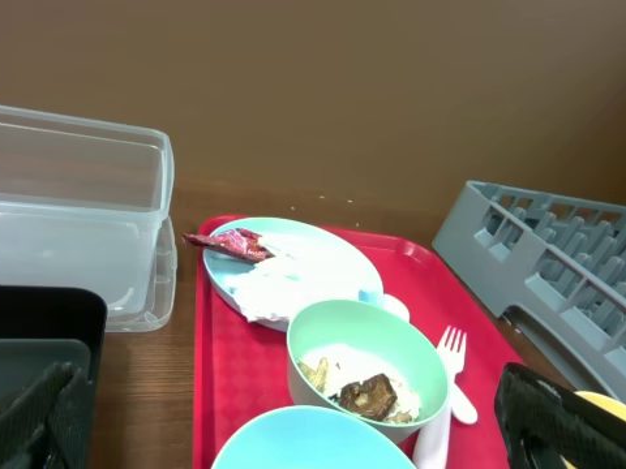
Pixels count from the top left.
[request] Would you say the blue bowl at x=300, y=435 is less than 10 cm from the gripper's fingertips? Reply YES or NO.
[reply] NO.
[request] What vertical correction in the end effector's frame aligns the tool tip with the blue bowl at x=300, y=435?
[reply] Down by 14.1 cm.
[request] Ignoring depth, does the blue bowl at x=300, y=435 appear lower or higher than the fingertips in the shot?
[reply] Lower.
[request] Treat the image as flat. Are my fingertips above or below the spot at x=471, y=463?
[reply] Above.
